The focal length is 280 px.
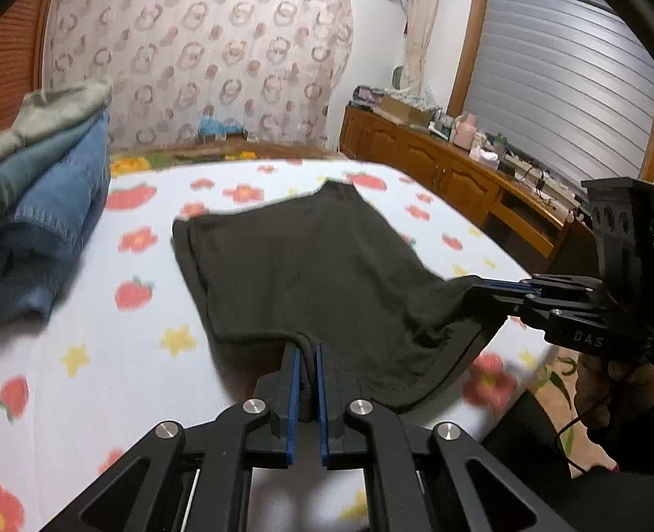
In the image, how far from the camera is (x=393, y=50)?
188.1 cm

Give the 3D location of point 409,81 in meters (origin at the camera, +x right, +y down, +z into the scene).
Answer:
(0.683, -1.500, 1.858)

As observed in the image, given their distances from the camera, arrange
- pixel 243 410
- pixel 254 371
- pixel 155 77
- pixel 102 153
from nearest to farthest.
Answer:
pixel 243 410, pixel 254 371, pixel 102 153, pixel 155 77

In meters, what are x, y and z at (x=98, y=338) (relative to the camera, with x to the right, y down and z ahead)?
(-0.157, 0.048, 0.142)

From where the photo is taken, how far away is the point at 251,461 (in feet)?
0.19

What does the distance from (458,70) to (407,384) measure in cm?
228.3

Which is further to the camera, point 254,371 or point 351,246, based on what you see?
point 351,246

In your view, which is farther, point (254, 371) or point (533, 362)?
point (533, 362)

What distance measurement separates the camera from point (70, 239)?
148 millimetres

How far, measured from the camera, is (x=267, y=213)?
0.30m

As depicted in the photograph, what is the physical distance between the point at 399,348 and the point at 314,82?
87.11 inches

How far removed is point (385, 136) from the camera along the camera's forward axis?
177.3cm

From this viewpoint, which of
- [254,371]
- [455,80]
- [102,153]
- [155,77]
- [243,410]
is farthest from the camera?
[455,80]

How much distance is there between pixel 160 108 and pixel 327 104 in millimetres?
1270

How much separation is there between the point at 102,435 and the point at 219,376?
0.279ft

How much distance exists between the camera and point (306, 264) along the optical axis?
23.9 centimetres

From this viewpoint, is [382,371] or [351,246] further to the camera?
[351,246]

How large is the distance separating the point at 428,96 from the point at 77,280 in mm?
2301

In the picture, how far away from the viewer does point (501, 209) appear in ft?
3.84

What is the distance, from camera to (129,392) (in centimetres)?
12.4

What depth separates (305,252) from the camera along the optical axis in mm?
251

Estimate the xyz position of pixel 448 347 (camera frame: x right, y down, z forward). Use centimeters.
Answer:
(8.3, 5.4, 17.3)

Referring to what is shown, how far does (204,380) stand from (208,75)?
6.700ft
